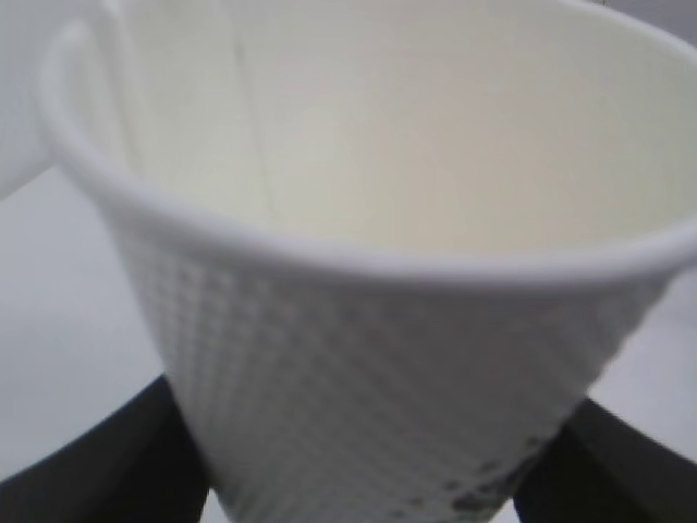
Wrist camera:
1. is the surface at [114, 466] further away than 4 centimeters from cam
yes
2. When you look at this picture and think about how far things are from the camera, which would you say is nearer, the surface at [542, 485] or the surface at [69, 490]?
the surface at [69, 490]
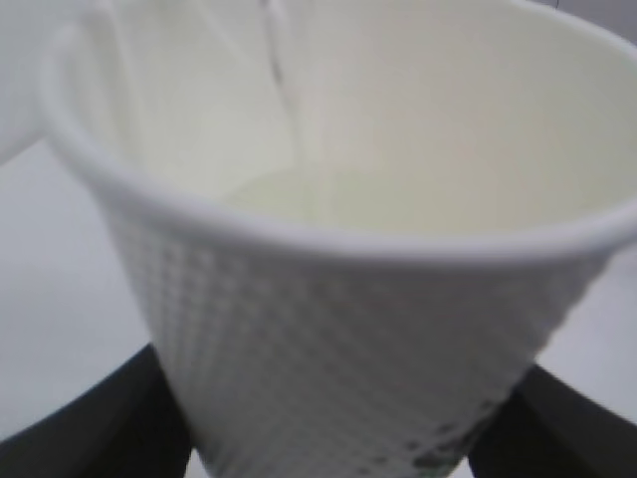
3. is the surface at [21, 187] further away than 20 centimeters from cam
yes
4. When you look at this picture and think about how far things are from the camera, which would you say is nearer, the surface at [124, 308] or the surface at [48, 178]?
the surface at [124, 308]
